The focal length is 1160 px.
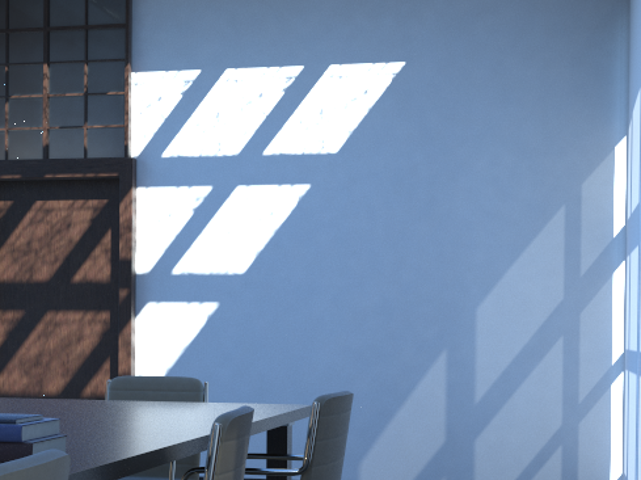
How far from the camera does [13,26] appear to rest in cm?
894

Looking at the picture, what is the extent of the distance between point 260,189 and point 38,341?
208cm

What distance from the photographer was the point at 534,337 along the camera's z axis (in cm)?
803

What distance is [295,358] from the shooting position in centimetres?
835

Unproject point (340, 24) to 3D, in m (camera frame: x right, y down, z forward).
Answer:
(0.14, -1.53, 8.49)

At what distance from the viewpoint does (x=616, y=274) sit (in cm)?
796

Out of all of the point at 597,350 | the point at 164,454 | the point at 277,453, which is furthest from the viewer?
the point at 597,350

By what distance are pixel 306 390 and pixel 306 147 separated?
5.73 ft

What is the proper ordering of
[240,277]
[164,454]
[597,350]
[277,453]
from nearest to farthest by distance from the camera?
[164,454] < [277,453] < [597,350] < [240,277]

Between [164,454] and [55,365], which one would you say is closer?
[164,454]

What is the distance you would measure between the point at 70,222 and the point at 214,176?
119 centimetres

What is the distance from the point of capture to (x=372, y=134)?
330 inches

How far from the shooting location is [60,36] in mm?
8859

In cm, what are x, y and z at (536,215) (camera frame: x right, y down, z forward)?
(150, -16, 810)

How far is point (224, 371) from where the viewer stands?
845 cm

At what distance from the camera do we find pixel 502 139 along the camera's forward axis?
26.9 ft

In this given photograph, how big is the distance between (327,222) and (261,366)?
3.76 feet

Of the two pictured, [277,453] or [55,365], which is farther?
[55,365]

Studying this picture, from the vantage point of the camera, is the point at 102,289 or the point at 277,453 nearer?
the point at 277,453

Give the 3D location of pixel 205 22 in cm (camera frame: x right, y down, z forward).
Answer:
(-85, -158, 869)

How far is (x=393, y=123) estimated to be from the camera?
8.35 metres

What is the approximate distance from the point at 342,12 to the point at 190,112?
1.32 metres

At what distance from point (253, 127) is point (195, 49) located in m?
0.73
